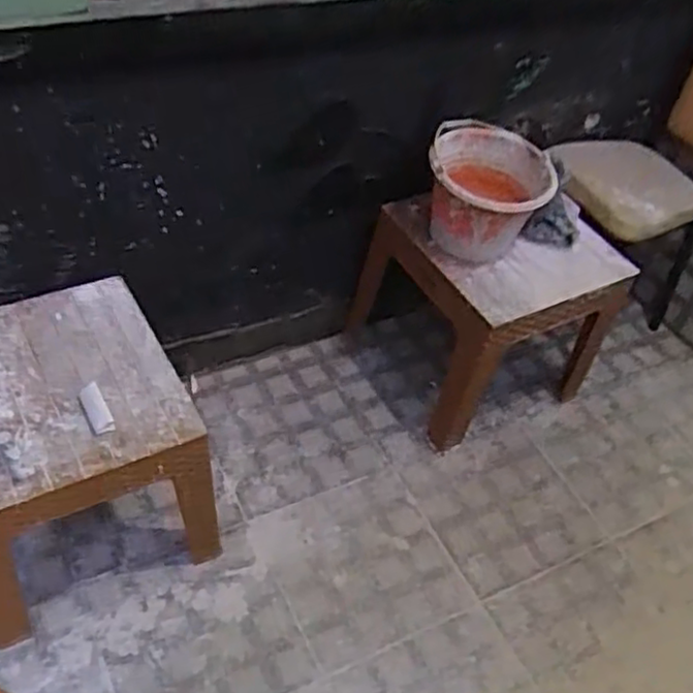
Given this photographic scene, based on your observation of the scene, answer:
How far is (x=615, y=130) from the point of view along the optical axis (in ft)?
6.349

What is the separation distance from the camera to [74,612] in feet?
4.647

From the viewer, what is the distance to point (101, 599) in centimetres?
144.6

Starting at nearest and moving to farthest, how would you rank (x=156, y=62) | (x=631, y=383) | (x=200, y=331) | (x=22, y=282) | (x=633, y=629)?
(x=156, y=62) < (x=22, y=282) < (x=633, y=629) < (x=200, y=331) < (x=631, y=383)

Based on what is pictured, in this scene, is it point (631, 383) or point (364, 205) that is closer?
point (364, 205)

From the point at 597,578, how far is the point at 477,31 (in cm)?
119.6

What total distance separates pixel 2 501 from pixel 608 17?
1.573 metres

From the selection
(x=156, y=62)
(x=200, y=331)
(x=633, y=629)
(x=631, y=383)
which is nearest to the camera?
(x=156, y=62)

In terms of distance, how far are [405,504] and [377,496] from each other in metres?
0.070

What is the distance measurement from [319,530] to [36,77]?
1.062 metres

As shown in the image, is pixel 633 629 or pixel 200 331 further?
pixel 200 331

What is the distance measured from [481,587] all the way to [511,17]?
46.64 inches

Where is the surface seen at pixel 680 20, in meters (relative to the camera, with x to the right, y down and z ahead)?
(0.753, -0.731, 1.759)

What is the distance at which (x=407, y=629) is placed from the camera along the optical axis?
4.958 feet

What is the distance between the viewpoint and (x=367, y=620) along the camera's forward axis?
151.5 centimetres

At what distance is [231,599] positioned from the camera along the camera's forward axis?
149.2 cm

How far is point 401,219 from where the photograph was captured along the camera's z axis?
5.625 ft

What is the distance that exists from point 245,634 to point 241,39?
1140 millimetres

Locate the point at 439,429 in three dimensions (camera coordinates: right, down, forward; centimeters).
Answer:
(22.9, 20.8, 178.0)

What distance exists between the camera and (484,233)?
5.160 feet

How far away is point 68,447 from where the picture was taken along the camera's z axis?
1.183m

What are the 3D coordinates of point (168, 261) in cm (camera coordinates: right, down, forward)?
(-38.5, -17.9, 155.8)

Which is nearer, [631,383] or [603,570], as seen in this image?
[603,570]
